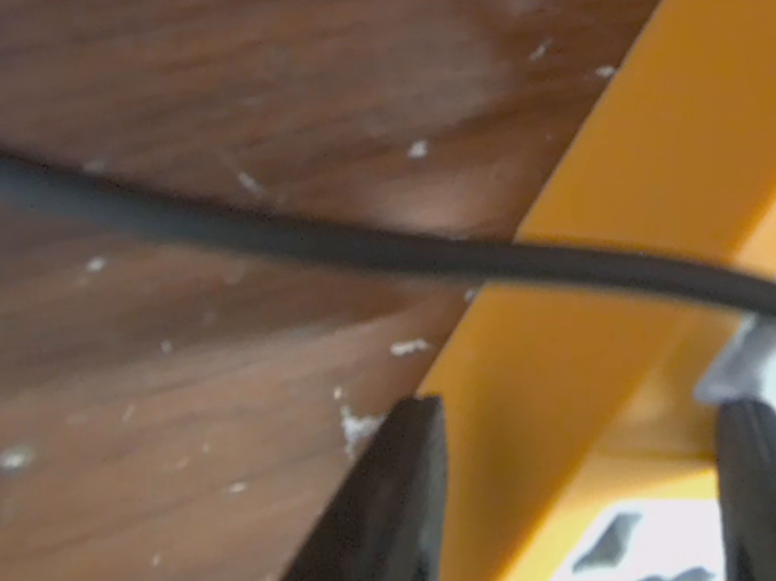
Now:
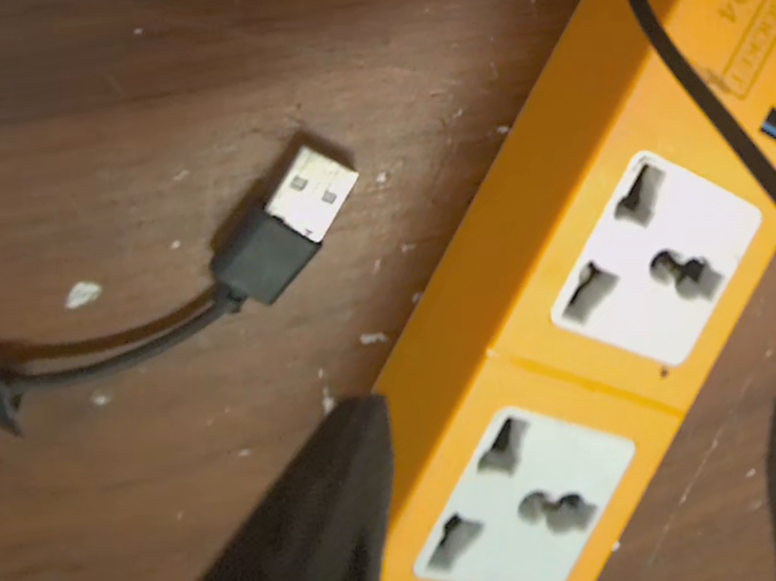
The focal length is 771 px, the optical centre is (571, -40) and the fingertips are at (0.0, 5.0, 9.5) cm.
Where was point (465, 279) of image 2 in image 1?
[553, 300]
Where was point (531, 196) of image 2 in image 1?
[672, 199]
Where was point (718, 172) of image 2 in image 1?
out of view
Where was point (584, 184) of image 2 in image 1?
out of view
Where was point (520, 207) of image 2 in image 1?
[650, 211]
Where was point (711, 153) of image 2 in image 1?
out of view
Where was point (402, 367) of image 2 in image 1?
[454, 373]
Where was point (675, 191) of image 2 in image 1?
out of view
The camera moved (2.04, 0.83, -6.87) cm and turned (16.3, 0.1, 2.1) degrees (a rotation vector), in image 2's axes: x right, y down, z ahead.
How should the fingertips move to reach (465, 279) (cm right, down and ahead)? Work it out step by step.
Match in image 1: (553, 300)
Lens distortion: small
Without the rotation = (553, 300) rotated by (-16.3, -0.1, -2.1) degrees = (567, 610)
Shift in y = 610 − 279 = 331 px
Pixels from centre = 610 − (-40) = 650 px
Depth = (focal length × move down − pixels from centre × move ahead) ÷ shift = (771 × 0.83 − 650 × (-6.87)) ÷ 331 = (639.93 − (-4465.5)) ÷ 331 = 5105.43 ÷ 331 = 15.4 cm
Right of the camera ≈ -2.1 cm
Down from the camera ≈ 5.9 cm
From the fingertips = (right, down, depth) − fingertips = (-2.1, 5.9, 15.4) − (0.0, 5.0, 9.5) = (-2.1, 0.9, 5.9) cm
Between the fingers? no
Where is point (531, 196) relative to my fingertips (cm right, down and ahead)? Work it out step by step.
Match in image 1: (672, 199)
Lens distortion: small
Without the rotation = (672, 199) rotated by (-16.3, -0.1, -2.1) degrees = (700, 466)
Shift in y = 466 − 196 = 270 px
Pixels from centre = 466 − (-40) = 506 px
Depth = (focal length × move down − pixels from centre × move ahead) ÷ shift = (771 × 0.83 − 506 × (-6.87)) ÷ 270 = (639.93 − (-3476.22)) ÷ 270 = 4116.15 ÷ 270 = 15.2 cm
Right of the camera ≈ -0.8 cm
Down from the camera ≈ 4.4 cm
From the fingertips = (right, down, depth) − fingertips = (-0.8, 4.4, 15.2) − (0.0, 5.0, 9.5) = (-0.8, -0.6, 5.7) cm
Between the fingers? no
